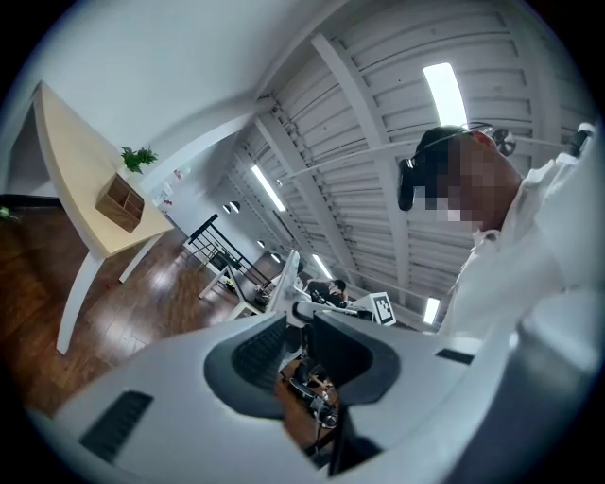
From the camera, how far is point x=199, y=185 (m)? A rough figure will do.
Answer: Approximately 3.57 m.
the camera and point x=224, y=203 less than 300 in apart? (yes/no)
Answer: Yes.
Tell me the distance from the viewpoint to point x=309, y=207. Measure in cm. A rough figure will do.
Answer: Approximately 275 cm.
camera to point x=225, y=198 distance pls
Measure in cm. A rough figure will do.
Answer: Approximately 406 cm.
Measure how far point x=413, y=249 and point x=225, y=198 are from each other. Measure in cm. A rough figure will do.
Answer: Approximately 497 cm.
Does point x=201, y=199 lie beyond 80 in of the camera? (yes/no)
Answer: Yes.
